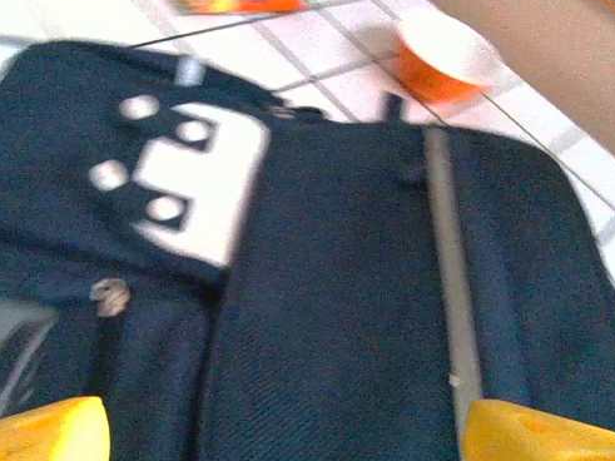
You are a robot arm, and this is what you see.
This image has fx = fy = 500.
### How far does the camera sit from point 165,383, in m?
0.196

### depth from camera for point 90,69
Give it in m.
0.289

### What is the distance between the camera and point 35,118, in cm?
25.5

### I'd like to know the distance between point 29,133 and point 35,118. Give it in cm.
1.1

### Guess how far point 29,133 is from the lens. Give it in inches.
9.8

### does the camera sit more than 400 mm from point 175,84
no

